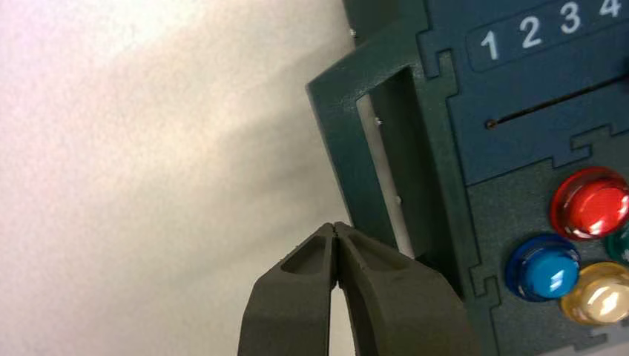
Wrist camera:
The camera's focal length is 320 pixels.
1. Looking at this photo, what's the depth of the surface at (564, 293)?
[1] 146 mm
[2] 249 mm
1
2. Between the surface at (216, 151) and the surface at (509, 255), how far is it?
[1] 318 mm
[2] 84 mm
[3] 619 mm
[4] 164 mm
4
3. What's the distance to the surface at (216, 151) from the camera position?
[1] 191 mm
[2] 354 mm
1
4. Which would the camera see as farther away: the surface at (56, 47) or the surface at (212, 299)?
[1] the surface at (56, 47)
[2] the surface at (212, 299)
2
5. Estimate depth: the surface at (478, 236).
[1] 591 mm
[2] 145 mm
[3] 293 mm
2
